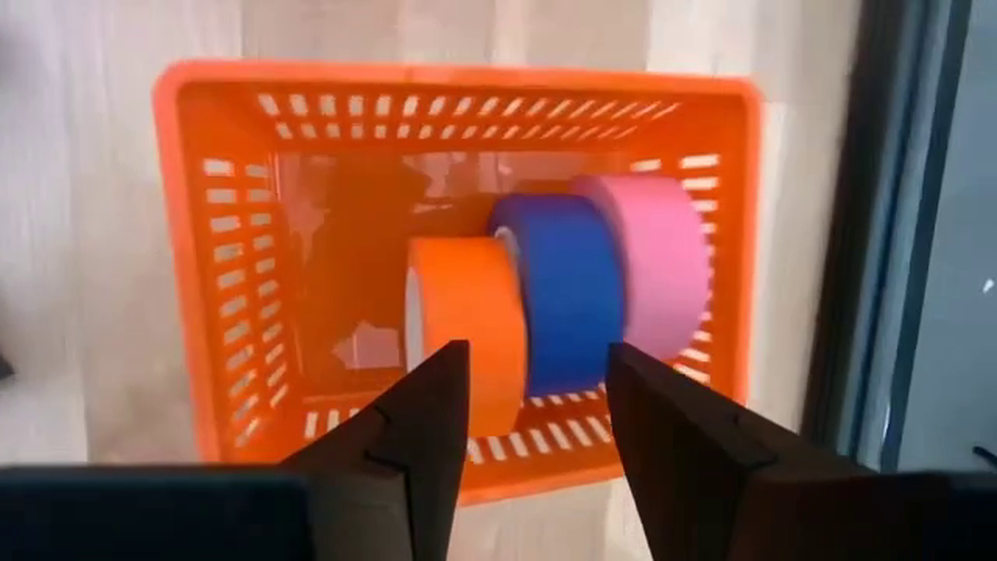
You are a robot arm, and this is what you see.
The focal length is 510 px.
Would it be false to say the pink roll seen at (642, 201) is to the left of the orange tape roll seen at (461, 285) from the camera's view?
yes

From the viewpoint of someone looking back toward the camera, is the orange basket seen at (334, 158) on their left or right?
right

